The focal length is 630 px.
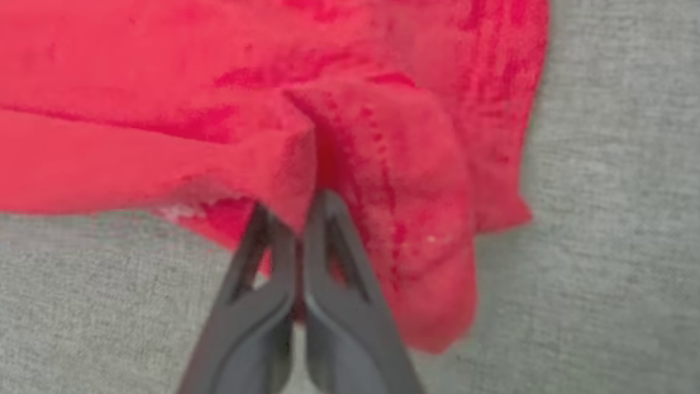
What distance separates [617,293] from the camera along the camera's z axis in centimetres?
15.1

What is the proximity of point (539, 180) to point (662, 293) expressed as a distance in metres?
0.037

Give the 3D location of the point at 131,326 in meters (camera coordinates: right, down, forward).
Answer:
(-0.065, 0.038, 0.179)

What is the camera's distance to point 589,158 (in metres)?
0.156

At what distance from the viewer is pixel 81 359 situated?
0.183 metres

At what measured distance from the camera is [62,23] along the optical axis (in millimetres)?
193

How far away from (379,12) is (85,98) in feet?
0.306

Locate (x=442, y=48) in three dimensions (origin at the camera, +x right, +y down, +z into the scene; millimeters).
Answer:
(24, -39, 163)

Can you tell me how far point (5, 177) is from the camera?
180 mm

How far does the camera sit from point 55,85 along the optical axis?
0.188m

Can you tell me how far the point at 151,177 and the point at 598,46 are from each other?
118 millimetres

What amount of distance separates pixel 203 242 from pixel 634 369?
0.369 ft

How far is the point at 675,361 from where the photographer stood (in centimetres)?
14.8

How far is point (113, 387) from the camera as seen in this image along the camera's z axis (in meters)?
0.179

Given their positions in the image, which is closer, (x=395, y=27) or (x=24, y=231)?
(x=395, y=27)

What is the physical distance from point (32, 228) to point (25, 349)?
1.49 inches

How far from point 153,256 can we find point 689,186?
140mm

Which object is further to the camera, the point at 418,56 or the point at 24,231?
the point at 24,231

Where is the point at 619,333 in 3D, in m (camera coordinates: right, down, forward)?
(0.062, 0.031, 0.150)

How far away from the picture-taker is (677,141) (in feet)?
0.500

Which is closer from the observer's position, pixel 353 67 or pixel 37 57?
pixel 353 67
